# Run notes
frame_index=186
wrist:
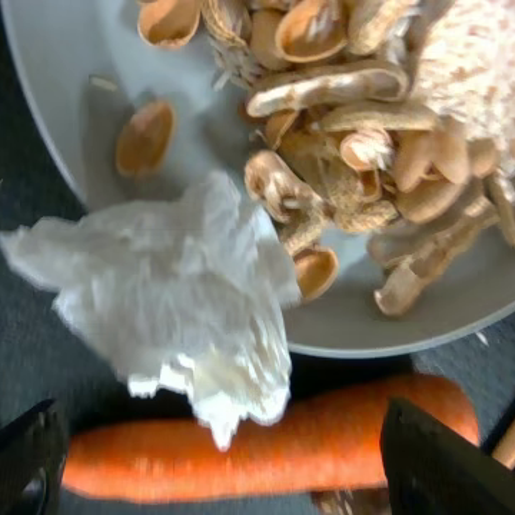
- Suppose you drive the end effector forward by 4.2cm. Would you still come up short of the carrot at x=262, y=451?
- Nope.
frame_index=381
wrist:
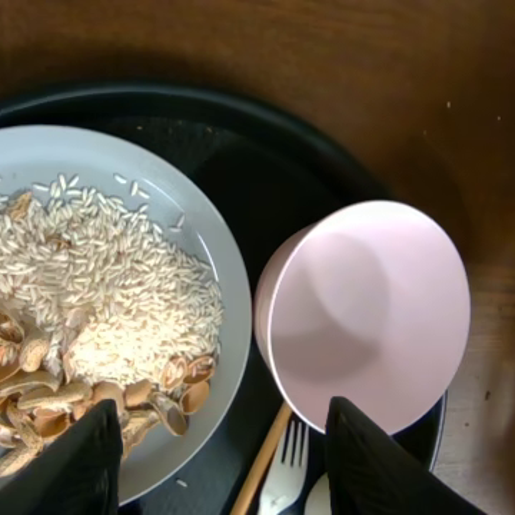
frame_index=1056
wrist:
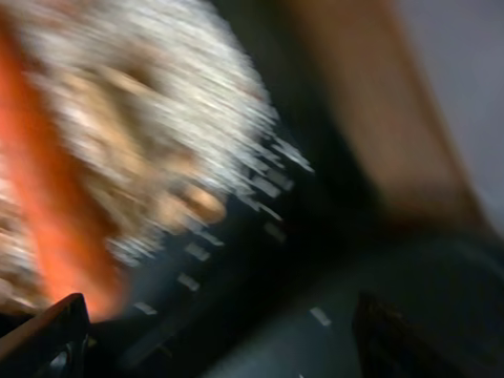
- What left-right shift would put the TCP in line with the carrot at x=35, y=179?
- Left by 7.7cm.
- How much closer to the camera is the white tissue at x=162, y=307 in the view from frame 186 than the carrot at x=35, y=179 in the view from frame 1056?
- 4.6cm.
